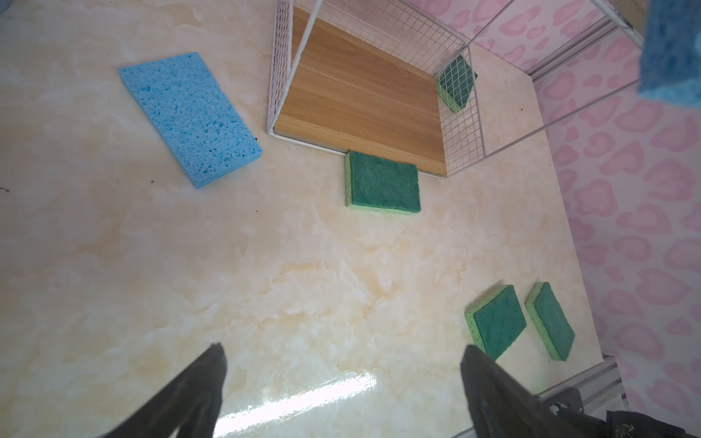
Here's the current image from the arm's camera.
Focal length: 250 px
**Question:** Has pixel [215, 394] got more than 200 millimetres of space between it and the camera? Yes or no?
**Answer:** No.

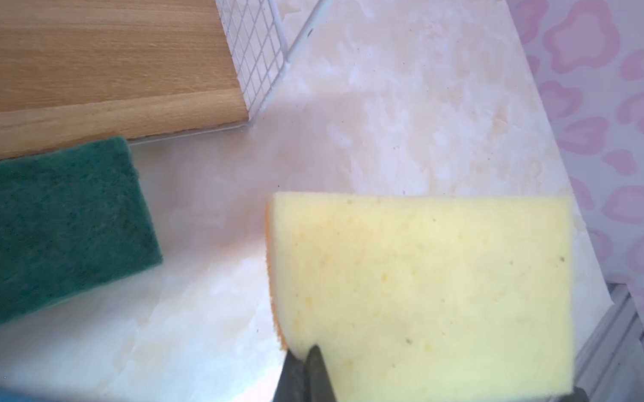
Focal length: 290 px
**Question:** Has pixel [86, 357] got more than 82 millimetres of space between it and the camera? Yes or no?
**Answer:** Yes.

